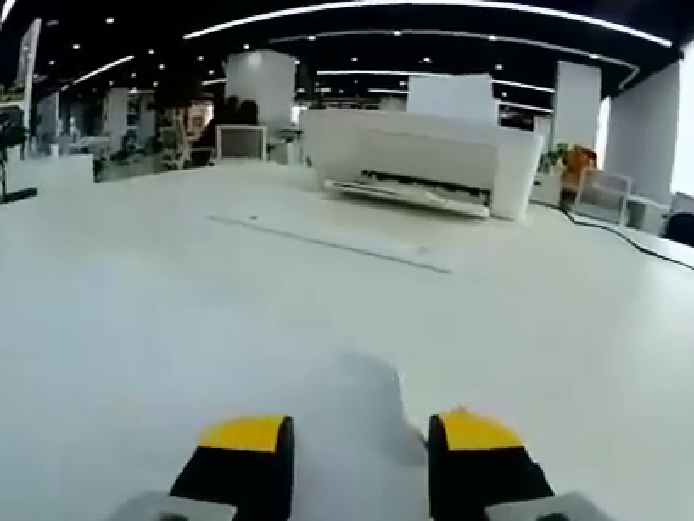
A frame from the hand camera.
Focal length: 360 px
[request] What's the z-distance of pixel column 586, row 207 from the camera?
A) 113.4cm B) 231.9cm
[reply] B)
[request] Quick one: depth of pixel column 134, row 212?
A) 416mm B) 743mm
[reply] A)
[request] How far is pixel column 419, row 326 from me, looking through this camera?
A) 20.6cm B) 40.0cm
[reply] A)
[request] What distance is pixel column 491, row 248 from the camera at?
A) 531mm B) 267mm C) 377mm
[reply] C)
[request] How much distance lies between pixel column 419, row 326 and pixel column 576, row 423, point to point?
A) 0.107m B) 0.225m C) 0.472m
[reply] A)
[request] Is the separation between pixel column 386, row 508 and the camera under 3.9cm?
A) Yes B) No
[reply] B)
